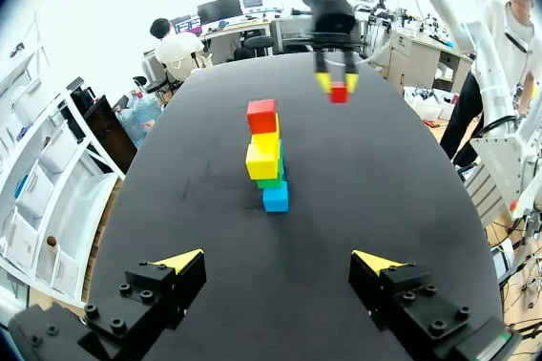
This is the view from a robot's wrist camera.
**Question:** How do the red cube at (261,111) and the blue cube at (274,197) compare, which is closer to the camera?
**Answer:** the red cube

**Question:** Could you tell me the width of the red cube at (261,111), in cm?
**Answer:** 3.1 cm

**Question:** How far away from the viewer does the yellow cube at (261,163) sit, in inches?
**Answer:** 8.3 in

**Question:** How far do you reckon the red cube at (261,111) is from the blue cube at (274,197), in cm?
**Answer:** 10.4 cm

